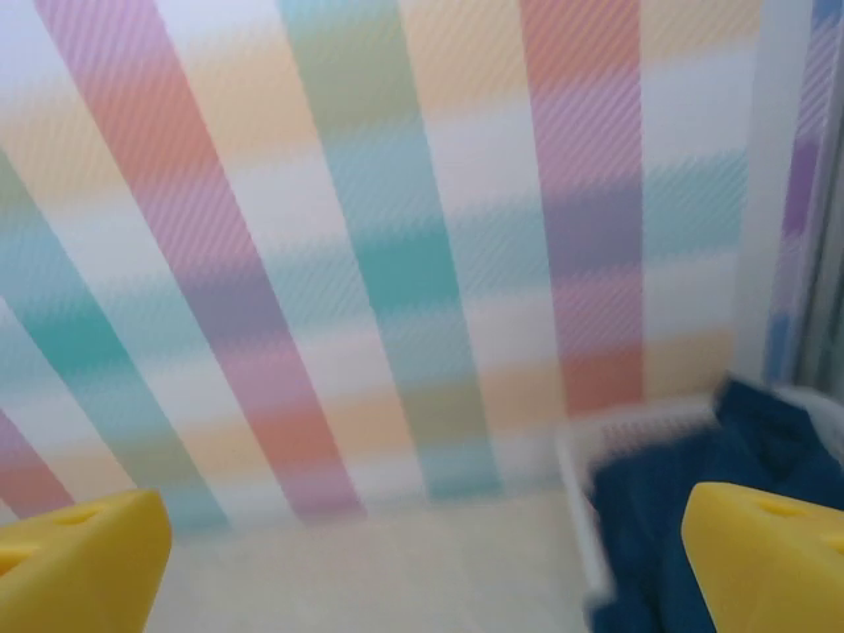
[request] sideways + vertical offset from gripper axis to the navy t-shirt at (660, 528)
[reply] Go 0.184 m to the right and 0.246 m down.
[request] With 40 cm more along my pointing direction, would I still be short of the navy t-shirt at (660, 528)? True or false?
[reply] false
